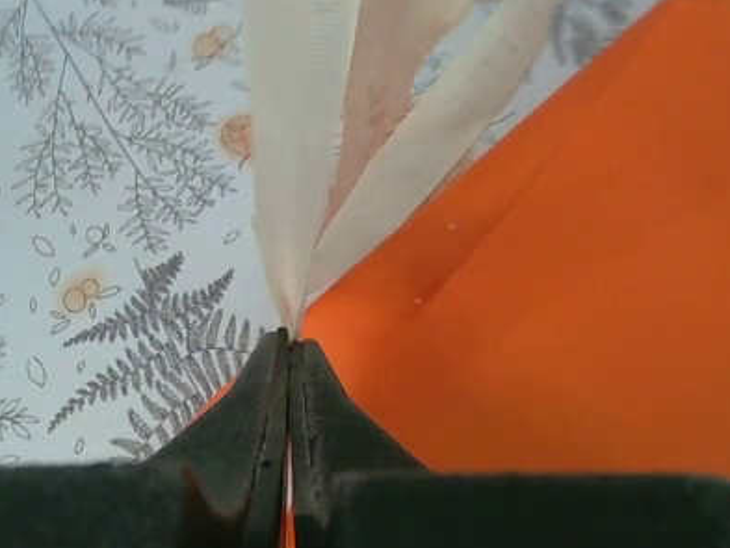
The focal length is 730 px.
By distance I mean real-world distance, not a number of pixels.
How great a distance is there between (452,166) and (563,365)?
9.0 cm

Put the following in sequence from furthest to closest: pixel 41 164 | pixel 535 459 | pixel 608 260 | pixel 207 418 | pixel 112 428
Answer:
pixel 41 164 > pixel 112 428 > pixel 608 260 > pixel 535 459 > pixel 207 418

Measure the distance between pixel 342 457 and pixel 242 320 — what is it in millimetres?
158

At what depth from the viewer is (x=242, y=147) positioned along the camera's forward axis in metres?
0.26

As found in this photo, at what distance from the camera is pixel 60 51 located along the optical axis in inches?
10.91

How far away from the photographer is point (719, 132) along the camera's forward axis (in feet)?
0.69

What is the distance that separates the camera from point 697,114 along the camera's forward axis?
0.708 feet

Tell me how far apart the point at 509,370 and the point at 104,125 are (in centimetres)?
17.4

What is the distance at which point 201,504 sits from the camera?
0.130ft

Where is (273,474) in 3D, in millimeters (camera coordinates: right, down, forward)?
(-10, 22, 80)

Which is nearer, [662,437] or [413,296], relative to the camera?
[662,437]

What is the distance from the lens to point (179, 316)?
0.786 ft

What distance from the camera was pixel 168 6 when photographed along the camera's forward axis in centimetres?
28.3

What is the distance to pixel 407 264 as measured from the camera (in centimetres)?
21.3

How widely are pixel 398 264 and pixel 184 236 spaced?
3.17 inches

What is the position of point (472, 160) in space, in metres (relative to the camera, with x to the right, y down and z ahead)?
(0.036, -0.039, 0.254)

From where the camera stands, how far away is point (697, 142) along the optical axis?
212 millimetres

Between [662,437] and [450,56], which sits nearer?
[662,437]

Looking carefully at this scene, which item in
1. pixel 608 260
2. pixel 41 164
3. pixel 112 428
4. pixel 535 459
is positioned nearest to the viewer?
pixel 535 459

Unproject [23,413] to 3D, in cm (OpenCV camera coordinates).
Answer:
(-11.1, 4.6, 23.0)

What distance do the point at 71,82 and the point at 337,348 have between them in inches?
6.18
